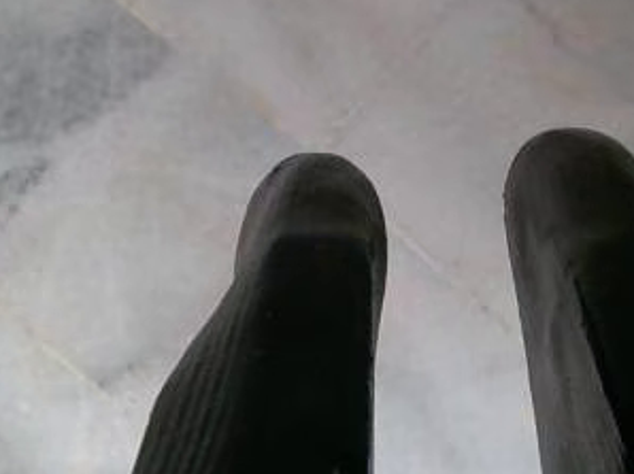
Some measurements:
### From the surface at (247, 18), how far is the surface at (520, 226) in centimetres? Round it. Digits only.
57

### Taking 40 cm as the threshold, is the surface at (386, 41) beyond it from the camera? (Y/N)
Y.

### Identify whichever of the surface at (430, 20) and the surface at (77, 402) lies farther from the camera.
surface at (77, 402)

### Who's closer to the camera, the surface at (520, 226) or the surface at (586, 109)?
surface at (520, 226)

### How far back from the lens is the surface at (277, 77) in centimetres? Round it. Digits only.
66

